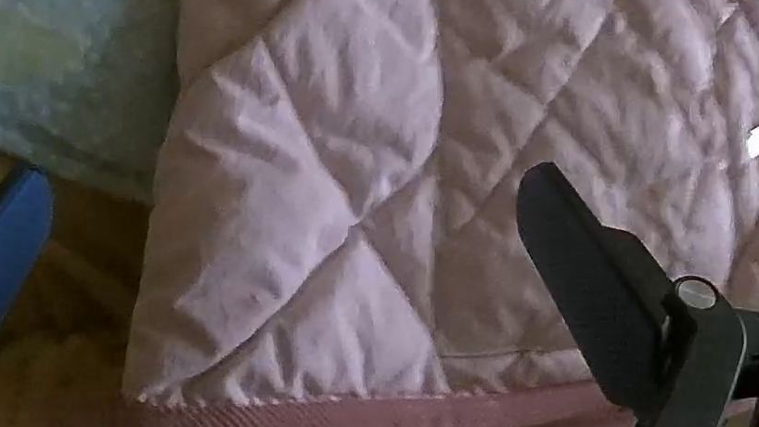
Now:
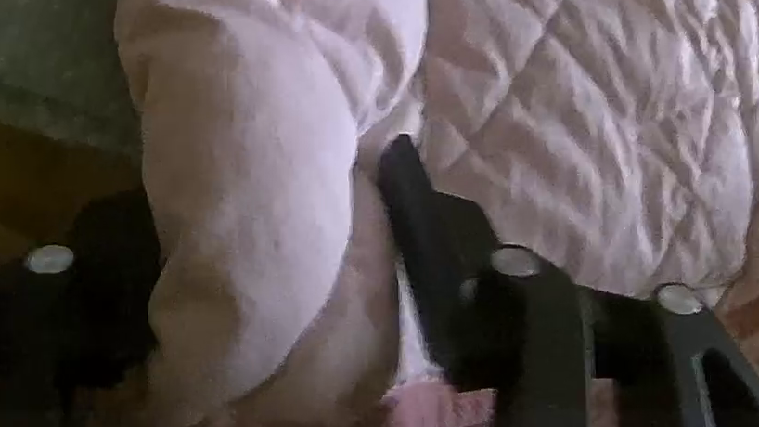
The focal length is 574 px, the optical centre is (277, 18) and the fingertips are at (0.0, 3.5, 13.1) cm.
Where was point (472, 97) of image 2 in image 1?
[478, 173]
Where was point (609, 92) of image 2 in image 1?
[601, 164]
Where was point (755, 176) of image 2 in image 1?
[738, 231]
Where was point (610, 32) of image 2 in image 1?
[603, 113]
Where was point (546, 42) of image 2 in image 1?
[546, 124]
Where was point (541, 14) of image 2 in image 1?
[542, 100]
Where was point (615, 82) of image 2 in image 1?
[606, 155]
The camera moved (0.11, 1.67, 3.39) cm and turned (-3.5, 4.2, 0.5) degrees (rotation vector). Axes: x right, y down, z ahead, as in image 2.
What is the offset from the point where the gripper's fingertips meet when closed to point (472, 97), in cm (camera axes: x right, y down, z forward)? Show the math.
Same point in image 1: (478, 173)
Lens distortion: too large to triangulate
Estimated depth: about 13.7 cm
Right of the camera: about 4.9 cm
Down from the camera: about 2.0 cm
From the fingertips = (right, down, depth) - fingertips = (4.9, 2.0, 13.7) - (0.0, 3.5, 13.1) = (4.9, -1.5, 0.6) cm
Between the fingers? maybe
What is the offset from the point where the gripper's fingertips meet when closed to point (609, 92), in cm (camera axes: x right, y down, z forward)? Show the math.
Same point in image 1: (601, 164)
Lens distortion: too large to triangulate
Estimated depth: about 14.0 cm
Right of the camera: about 9.3 cm
Down from the camera: about 2.1 cm
From the fingertips = (right, down, depth) - fingertips = (9.3, 2.1, 14.0) - (0.0, 3.5, 13.1) = (9.3, -1.4, 0.9) cm
Between the fingers? no
